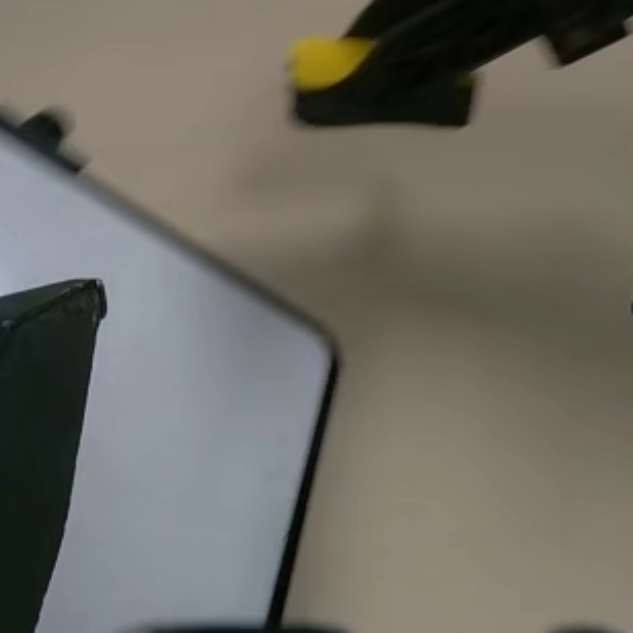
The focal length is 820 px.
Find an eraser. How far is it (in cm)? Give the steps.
Pixel: (327, 62)
Edge pixels: (288, 65), (356, 65)
Size in the image = 356 - 288 = 68 px
Physical size ≈ 2.5 cm
Distance = focal length × physical size / size in the image = 820 × 2.5 / 68 = 30.1 cm
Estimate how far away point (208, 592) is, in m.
0.199
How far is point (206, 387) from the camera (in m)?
0.235
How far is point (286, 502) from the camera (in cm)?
22.6
